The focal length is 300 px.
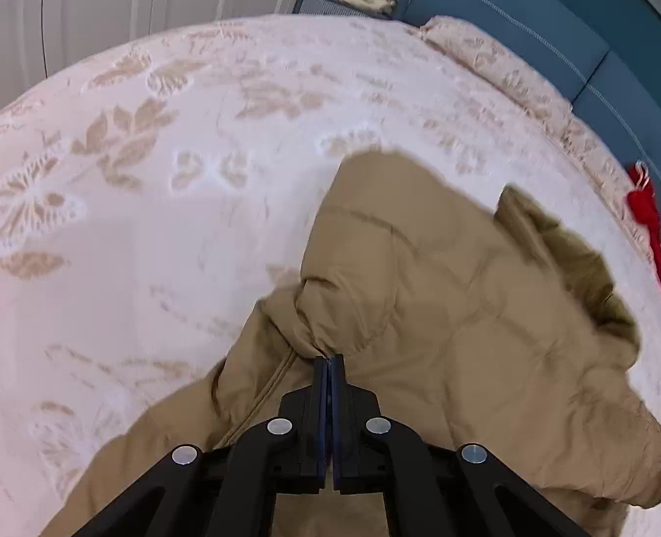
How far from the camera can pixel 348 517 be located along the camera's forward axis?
91mm

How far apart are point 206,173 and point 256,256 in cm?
8.0

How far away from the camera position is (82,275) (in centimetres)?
13.3

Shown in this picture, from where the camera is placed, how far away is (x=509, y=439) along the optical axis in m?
0.148

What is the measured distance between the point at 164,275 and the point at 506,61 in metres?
1.247

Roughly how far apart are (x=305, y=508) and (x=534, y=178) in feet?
1.946

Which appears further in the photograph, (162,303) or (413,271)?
(413,271)

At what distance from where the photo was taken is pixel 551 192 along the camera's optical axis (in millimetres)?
466

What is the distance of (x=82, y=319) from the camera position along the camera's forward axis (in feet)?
0.402

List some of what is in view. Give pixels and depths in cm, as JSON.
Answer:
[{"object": "pale floral cover", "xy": [132, 216], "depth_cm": 16.4}, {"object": "tan quilted coat", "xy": [467, 335], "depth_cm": 17.1}]

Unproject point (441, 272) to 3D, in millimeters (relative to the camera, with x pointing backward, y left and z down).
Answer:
(-183, -70, 2)

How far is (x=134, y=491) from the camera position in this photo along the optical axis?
0.142 ft

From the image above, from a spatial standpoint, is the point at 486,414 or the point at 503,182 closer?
the point at 486,414

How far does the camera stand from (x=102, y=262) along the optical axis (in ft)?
0.466

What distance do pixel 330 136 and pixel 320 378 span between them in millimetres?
243

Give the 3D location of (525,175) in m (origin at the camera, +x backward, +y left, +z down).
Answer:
(-0.440, -0.340, -0.170)

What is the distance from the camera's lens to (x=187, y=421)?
3.96 inches
